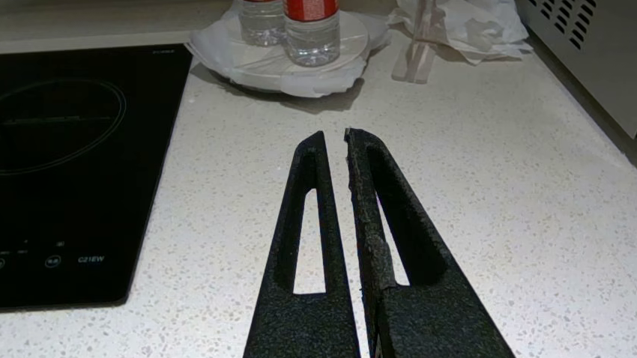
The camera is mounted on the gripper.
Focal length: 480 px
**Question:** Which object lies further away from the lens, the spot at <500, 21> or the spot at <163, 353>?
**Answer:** The spot at <500, 21>.

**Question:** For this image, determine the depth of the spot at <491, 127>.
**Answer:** 53 cm.

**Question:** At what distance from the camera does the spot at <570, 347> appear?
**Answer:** 35 cm.

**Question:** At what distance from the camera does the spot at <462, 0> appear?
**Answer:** 65 cm.

